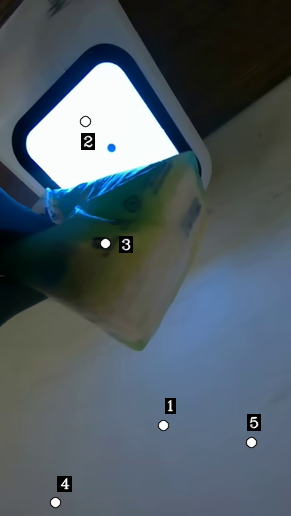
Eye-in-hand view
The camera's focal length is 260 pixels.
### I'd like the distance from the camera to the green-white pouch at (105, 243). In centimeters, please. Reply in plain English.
I'd say 6.4 centimetres.

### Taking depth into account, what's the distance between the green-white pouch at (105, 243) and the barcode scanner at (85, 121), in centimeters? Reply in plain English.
Roughly 9.7 centimetres.

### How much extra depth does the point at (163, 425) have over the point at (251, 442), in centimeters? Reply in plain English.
It's 2.1 centimetres farther away.

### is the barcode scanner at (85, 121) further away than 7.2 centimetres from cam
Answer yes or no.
Yes.

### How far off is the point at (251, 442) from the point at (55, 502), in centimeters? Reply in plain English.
The distance is about 12.0 centimetres.

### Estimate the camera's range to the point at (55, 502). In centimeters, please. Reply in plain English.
Around 15.1 centimetres.

